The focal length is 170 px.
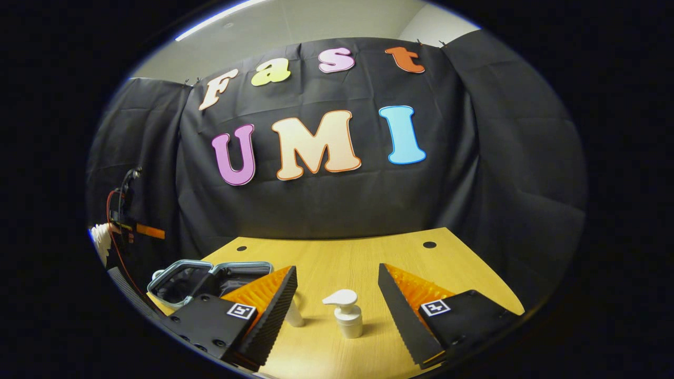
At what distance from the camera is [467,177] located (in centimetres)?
66.0

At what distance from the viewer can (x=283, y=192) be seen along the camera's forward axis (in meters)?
0.74

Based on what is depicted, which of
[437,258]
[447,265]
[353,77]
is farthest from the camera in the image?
[353,77]

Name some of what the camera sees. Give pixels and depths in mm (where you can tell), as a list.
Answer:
- white tube [293,315]
- table [363,263]: 572 mm
- pump bottle [344,315]: 198 mm

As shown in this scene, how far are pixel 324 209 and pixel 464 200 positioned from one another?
0.72 meters

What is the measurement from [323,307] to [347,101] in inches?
35.59

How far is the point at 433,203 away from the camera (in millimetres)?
696

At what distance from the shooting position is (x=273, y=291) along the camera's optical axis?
0.314 feet

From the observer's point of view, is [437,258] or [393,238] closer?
[437,258]

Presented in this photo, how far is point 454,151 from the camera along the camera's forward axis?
25.10 inches

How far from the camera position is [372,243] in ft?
2.33

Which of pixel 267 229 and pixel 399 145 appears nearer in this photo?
pixel 399 145

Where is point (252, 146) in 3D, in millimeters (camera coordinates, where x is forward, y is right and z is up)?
(698, -407, 265)

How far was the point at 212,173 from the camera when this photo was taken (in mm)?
741

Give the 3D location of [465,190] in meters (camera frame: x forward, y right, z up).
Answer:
(0.666, 0.656, 0.024)

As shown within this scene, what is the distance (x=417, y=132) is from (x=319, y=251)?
0.75 metres

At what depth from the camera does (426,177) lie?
66.9cm

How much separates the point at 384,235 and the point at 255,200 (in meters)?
0.66
